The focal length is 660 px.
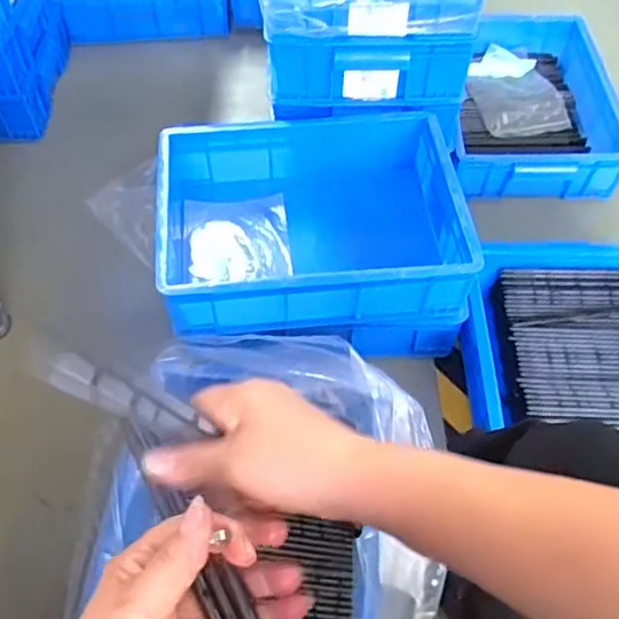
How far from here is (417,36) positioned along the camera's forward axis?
949 mm

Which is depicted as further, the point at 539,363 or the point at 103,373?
the point at 539,363

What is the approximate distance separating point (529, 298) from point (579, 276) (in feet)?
0.32

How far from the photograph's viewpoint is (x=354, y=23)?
922 millimetres

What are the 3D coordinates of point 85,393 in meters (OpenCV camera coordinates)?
(-0.124, 0.047, 0.363)

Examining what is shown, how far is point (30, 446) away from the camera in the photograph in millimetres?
939

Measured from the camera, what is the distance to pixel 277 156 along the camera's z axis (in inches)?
39.62

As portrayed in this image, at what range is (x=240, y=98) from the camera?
135.2cm

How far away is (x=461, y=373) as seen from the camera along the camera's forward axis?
3.212ft

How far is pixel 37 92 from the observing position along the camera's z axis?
1.25 metres

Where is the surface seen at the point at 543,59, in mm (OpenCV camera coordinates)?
(524, -560, 1467)

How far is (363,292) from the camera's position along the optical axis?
2.776 feet

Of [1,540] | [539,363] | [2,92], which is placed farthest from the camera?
[2,92]

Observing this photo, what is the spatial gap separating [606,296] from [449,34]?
0.46 m

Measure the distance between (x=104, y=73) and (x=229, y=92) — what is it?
0.884 ft

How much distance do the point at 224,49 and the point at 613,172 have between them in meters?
0.85

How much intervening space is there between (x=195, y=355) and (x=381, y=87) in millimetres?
505

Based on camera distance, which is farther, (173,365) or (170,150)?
(170,150)

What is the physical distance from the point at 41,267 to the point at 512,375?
0.85 metres

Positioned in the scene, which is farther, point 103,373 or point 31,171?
point 31,171

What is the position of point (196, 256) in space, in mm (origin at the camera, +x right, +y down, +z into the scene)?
(-165, -78, 959)

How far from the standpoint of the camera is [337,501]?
34.6cm

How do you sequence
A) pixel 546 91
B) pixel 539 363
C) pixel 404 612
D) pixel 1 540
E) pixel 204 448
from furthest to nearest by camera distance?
1. pixel 546 91
2. pixel 539 363
3. pixel 1 540
4. pixel 404 612
5. pixel 204 448
